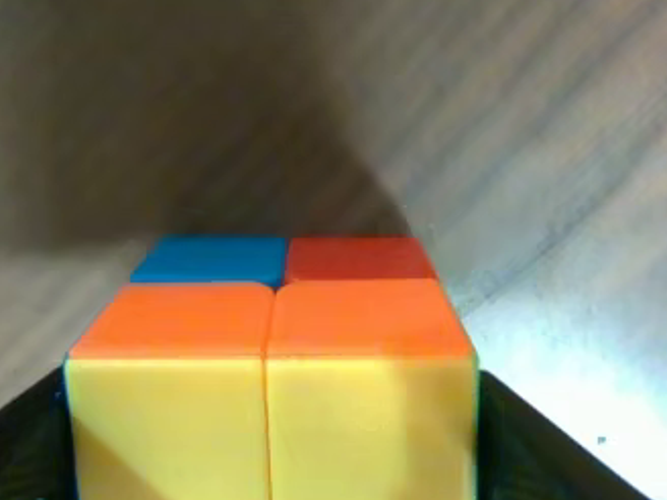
Would the gripper need to travel left to come in line with the coloured cube near (188, 259), which stays still? Return a boolean.
true
In camera depth, does carrying the multicoloured plastic cube near (269, 370) to the coloured cube near (188, 259) take it farther from the lens or closer to the lens?
farther
